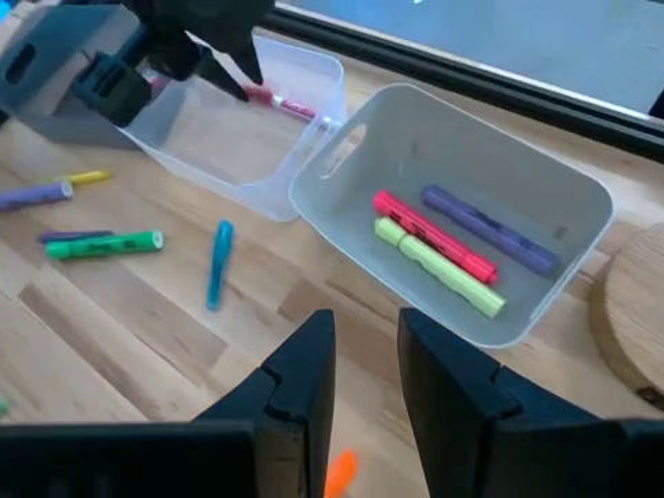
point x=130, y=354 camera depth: 39.7 cm
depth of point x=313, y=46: 51.4 cm
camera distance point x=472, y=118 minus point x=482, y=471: 27.4 cm
